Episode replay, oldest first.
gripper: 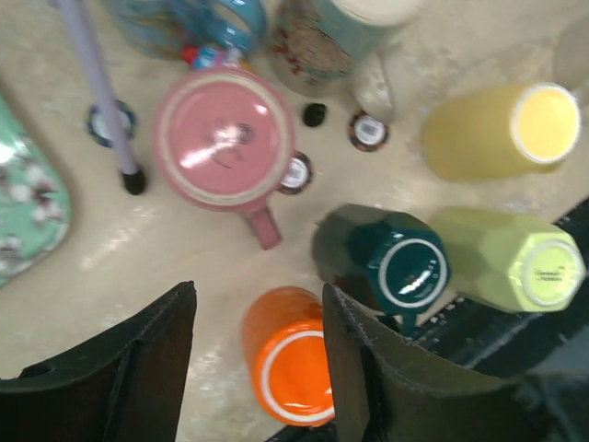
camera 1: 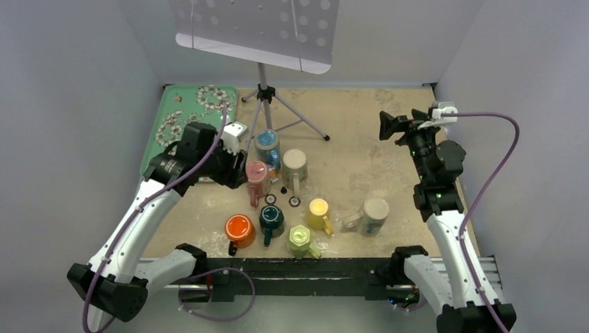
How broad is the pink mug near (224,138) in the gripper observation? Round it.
roughly 8 centimeters
